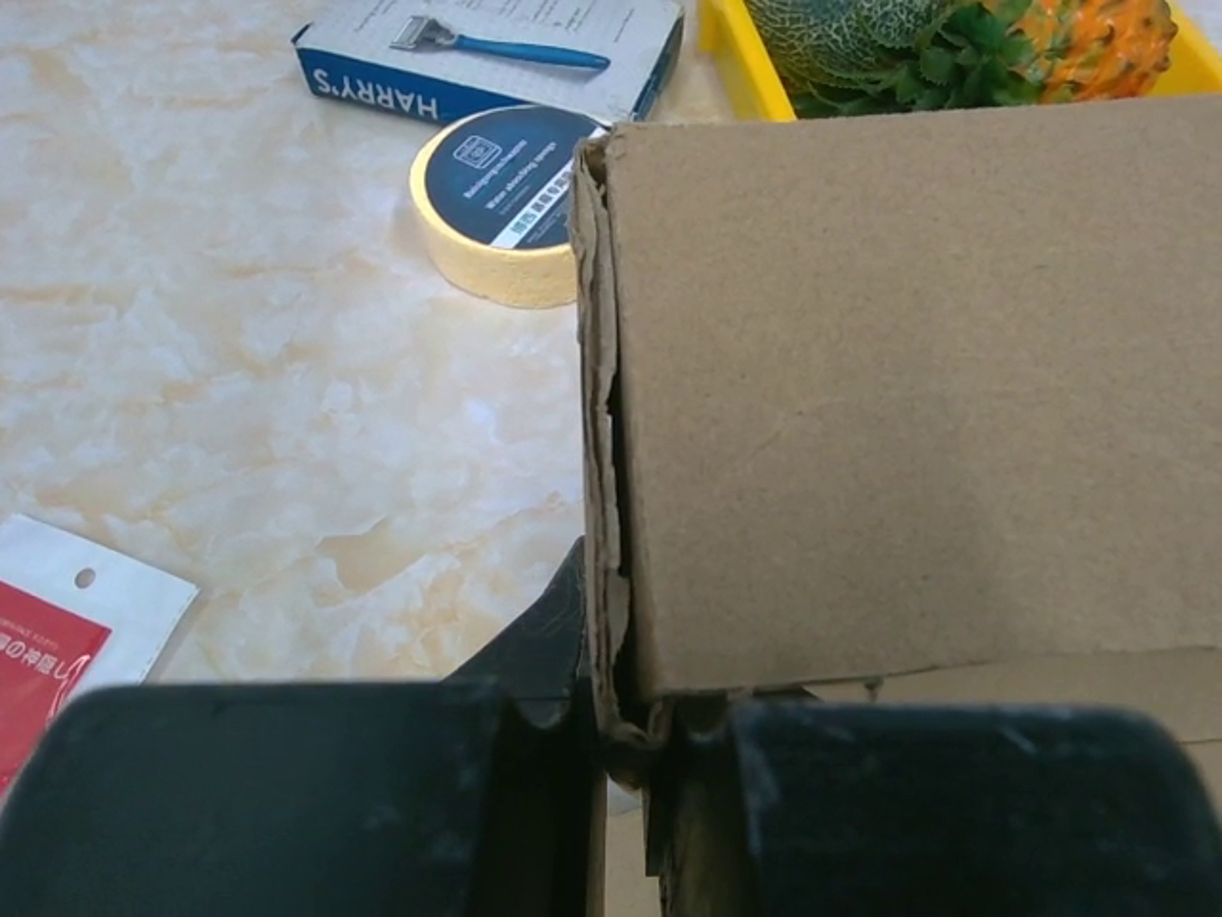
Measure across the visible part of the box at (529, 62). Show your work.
Actual span ≈ 20.8 cm
Edge pixels: (300, 62), (674, 62)
Apparent span = 674 - 300 = 374 px
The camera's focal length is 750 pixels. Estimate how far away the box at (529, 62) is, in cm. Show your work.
Distance = focal length · actual span / apparent span = 750 · 20.8 / 374 = 41.7 cm
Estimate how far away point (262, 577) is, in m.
0.298
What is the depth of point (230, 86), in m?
0.431
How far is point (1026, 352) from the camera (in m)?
0.073
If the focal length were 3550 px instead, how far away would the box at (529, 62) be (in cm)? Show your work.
Distance = focal length · actual span / apparent span = 3550 · 20.8 / 374 = 197.4 cm
